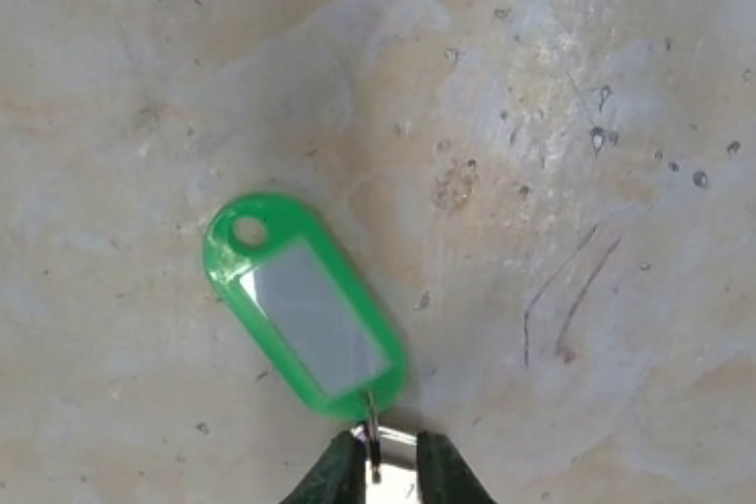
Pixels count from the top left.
Input: Along the viewing direction, how far away is the green tag at (273, 261)? (Unit: cm)
Output: 14.3
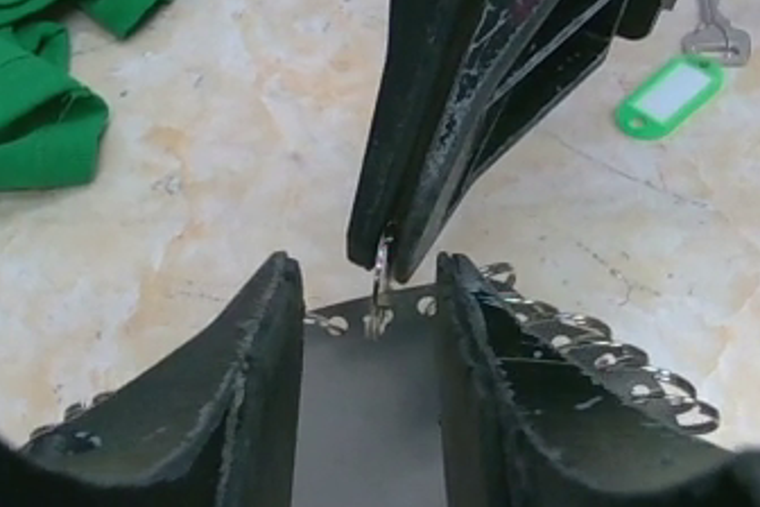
Input: Along the viewing direction, how far away is the green-tagged key at (666, 100)? (Unit: cm)
Output: 33.5
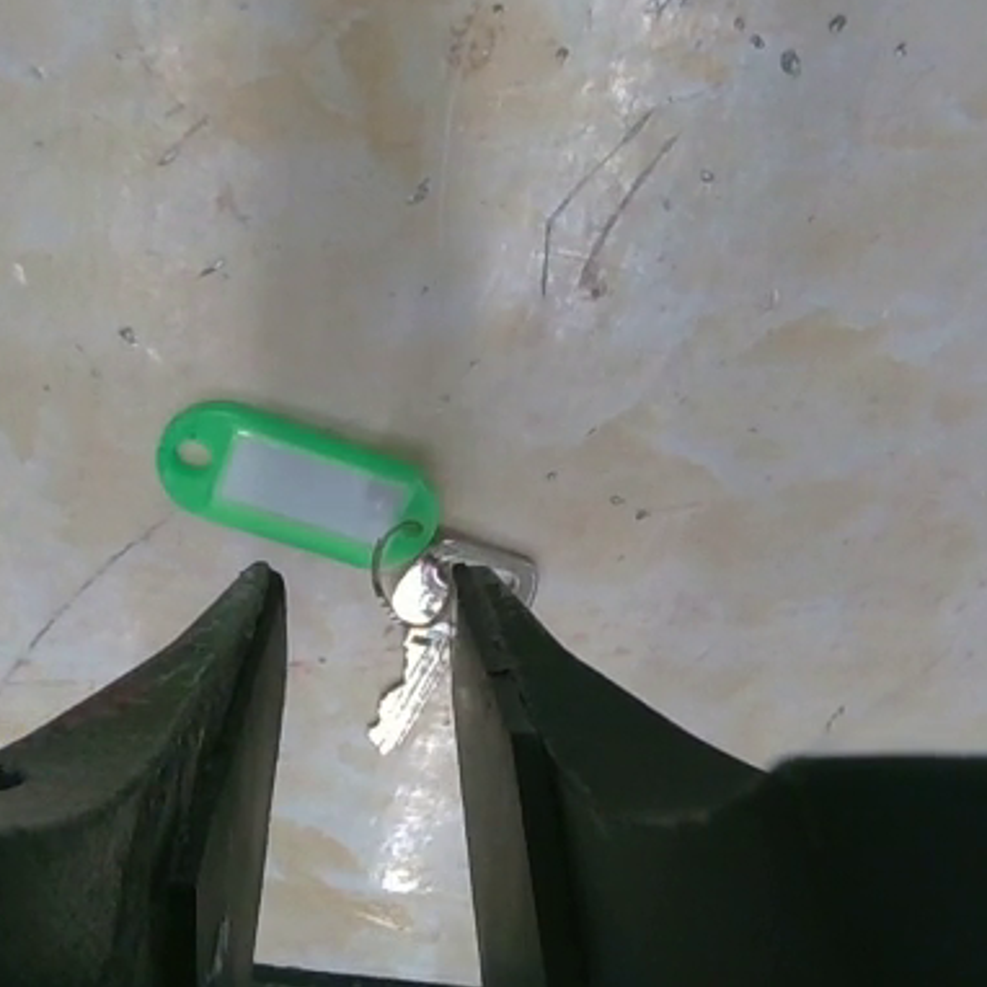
Input: Along the viewing direction, how far away is the green-tagged key at (251, 471)? (Unit: cm)
Output: 17.1
